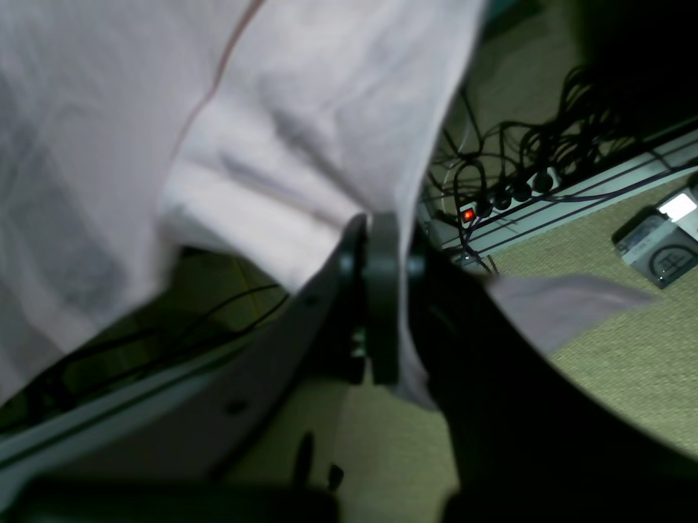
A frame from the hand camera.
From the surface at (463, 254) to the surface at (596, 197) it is 28.0 cm.
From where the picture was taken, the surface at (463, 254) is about 84.4 cm away.
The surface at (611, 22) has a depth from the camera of 64.9 cm.
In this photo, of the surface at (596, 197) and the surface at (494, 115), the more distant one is the surface at (494, 115).
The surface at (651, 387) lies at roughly 74.2 cm from the camera.
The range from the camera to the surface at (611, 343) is 76.9 cm.
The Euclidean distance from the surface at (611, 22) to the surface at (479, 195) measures 37.8 cm.
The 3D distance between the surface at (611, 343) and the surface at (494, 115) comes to 53.2 cm.
